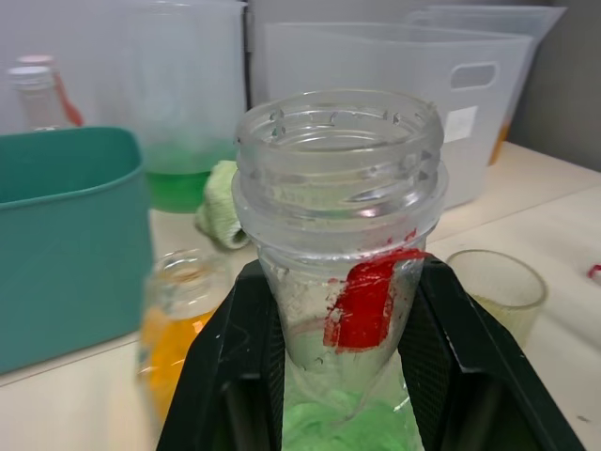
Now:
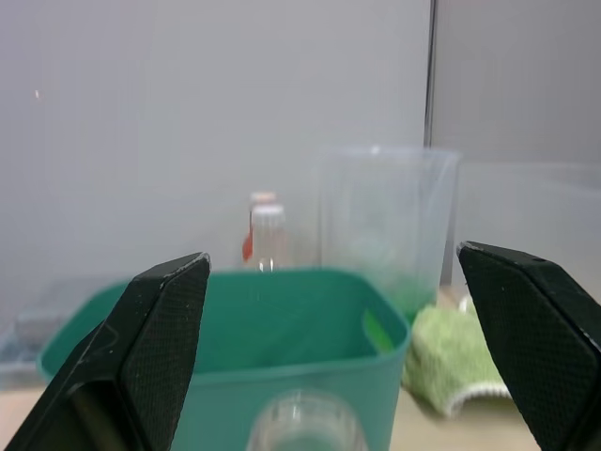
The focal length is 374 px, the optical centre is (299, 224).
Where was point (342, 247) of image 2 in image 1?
[133, 109]
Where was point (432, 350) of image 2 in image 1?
[216, 196]
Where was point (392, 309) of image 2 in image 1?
[140, 153]
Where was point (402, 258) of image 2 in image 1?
[195, 116]
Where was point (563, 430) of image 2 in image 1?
on the gripper
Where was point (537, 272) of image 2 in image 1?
on the gripper
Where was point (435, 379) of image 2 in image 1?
[219, 219]
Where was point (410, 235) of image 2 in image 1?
[200, 92]
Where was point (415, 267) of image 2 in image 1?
[211, 125]
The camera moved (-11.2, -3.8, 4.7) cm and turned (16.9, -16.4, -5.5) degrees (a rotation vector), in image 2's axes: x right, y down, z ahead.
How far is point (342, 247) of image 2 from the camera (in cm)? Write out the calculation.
Match in image 1: (133, 109)
Lens distortion: small
Corrected for the turn = (133, 109) rotated by (-16.9, 16.4, 5.5) degrees = (260, 219)
Parallax in x = 260 - 342 = -82 px
Pixels from centre = 260 - 299 = -39 px
Depth = (focal length · move right - pixels from centre · move ahead) / parallax = (374 · (-11.2) - (-39) · 4.7) / (-82) = (-4188.8 - (-183.3)) / (-82) = -4005.5 / (-82) = 48.8 cm
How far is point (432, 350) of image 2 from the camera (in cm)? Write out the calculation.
Match in image 1: (216, 196)
Lens distortion: small
Corrected for the turn = (216, 196) rotated by (-16.9, 16.4, 5.5) degrees = (322, 305)
Parallax in x = 322 - 432 = -110 px
Pixels from centre = 322 - 299 = 23 px
Depth = (focal length · move right - pixels from centre · move ahead) / parallax = (374 · (-11.2) - 23 · 4.7) / (-110) = (-4188.8 - 108.1) / (-110) = -4296.9 / (-110) = 39.1 cm
